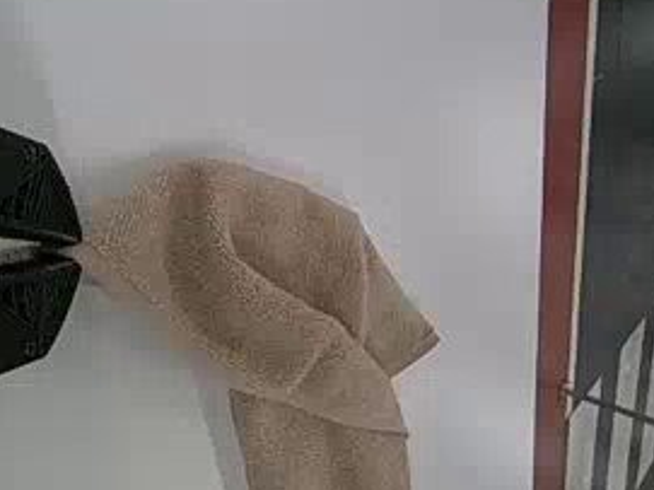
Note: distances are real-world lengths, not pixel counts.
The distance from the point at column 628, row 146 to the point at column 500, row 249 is 3.47 m.
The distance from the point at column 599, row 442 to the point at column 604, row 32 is 3.07 m.
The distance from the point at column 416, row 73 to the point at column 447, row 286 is 0.18 m.
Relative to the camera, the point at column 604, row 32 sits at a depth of 2.87 m.
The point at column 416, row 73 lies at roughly 0.39 m from the camera.
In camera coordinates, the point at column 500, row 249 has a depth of 0.52 m.
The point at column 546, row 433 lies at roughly 3.36 m from the camera.
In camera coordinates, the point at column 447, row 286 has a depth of 0.47 m.
